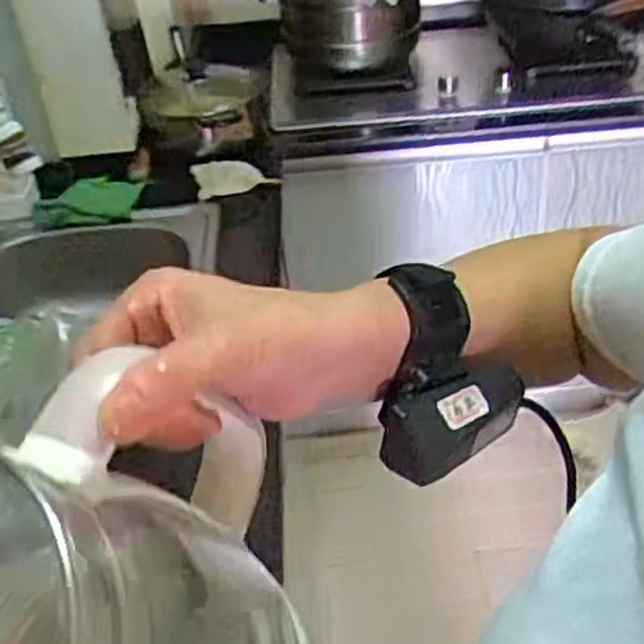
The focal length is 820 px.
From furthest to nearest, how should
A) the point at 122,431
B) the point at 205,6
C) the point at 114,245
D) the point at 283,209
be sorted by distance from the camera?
the point at 205,6 > the point at 283,209 > the point at 114,245 > the point at 122,431

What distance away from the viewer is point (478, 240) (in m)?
1.519

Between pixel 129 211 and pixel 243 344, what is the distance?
995mm

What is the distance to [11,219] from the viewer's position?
121.9 centimetres

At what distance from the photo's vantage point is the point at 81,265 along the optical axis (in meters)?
1.211

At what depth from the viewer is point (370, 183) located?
143.6cm

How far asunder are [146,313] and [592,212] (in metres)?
1.308

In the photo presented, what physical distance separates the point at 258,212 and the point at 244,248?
6.8 cm

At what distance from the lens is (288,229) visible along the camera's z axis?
4.577 ft

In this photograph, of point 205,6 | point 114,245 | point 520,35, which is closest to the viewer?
point 114,245

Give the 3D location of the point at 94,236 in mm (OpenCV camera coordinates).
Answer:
(-325, -123, 1204)

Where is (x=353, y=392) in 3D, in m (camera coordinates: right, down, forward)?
(0.014, 0.031, 0.361)

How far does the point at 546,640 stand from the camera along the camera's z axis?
274 millimetres

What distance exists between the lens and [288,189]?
134.9 centimetres

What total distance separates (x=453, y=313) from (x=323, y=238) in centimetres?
107.6

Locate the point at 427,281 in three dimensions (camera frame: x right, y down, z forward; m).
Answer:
(0.047, -0.018, 0.369)

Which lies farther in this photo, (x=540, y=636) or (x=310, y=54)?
(x=310, y=54)

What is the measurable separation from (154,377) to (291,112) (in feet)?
4.018

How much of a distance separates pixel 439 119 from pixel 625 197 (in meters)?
0.368

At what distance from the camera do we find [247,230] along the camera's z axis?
1.331m

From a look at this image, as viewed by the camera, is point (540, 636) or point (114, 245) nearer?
point (540, 636)

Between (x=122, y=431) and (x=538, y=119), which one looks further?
(x=538, y=119)

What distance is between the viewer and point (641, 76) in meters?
1.462
